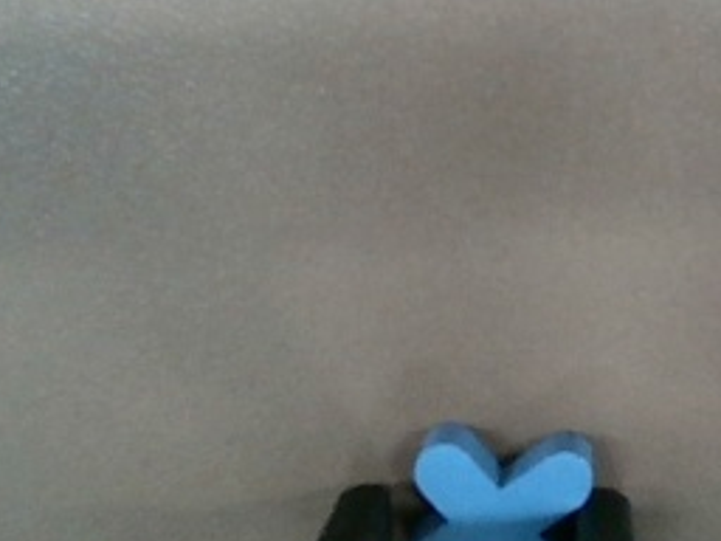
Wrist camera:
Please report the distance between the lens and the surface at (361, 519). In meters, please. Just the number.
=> 0.155
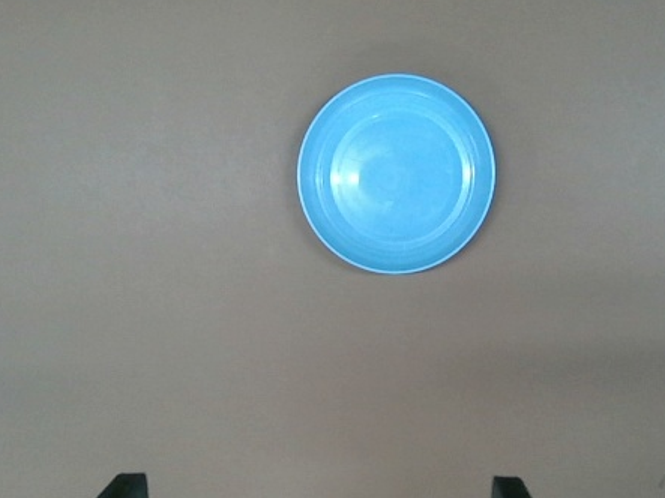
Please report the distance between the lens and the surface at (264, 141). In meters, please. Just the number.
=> 0.630
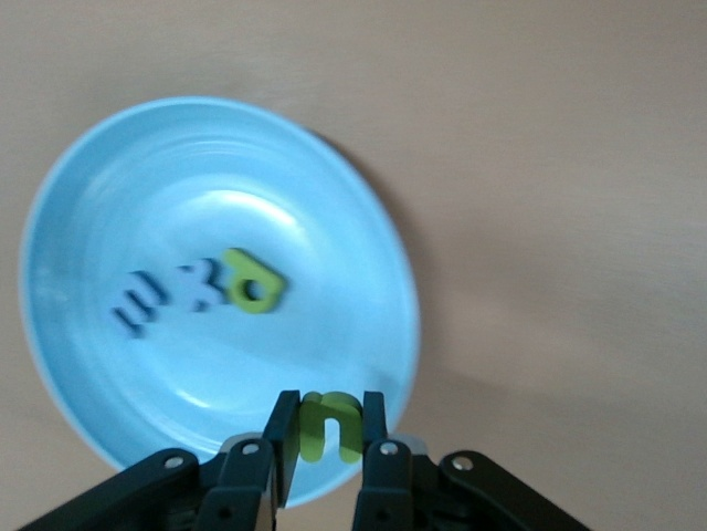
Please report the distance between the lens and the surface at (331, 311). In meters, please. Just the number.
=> 0.206
